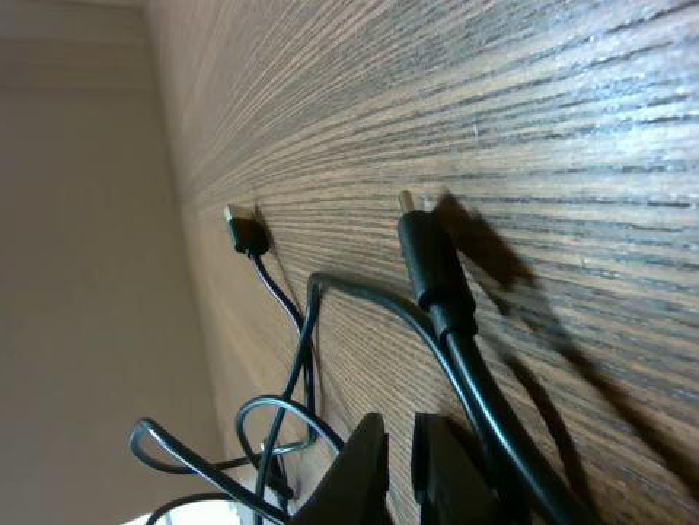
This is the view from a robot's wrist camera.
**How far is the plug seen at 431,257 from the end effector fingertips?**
approximately 4.1 cm

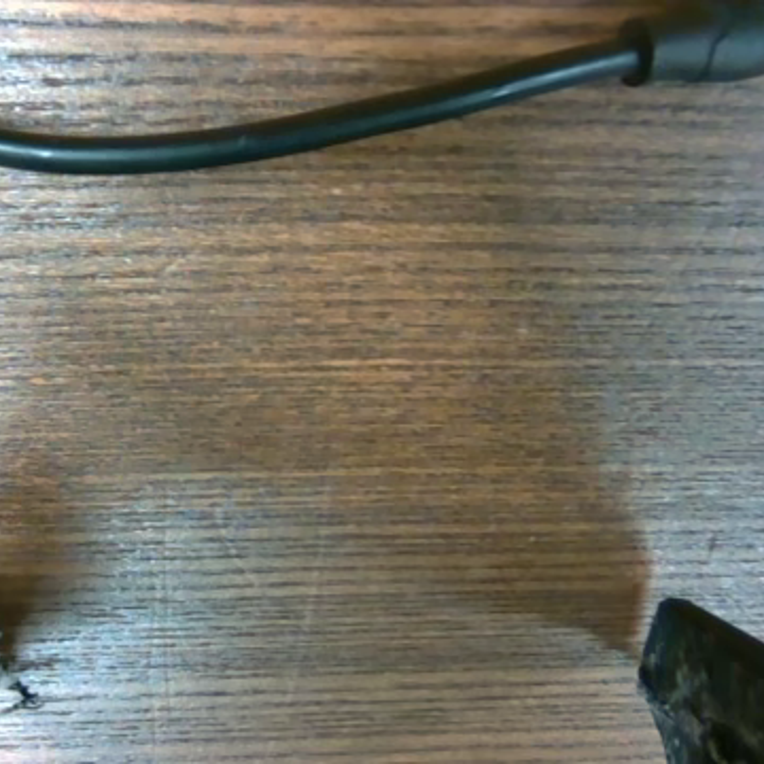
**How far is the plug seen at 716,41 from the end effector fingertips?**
approximately 8.3 cm

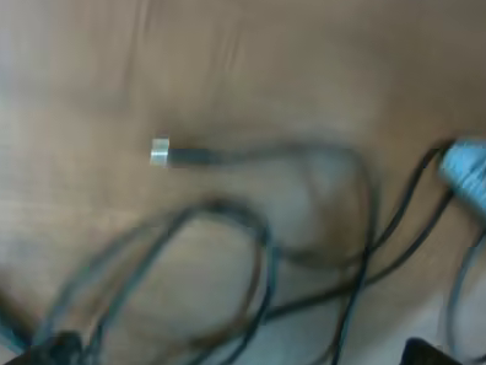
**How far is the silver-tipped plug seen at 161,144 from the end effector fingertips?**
approximately 9.4 cm

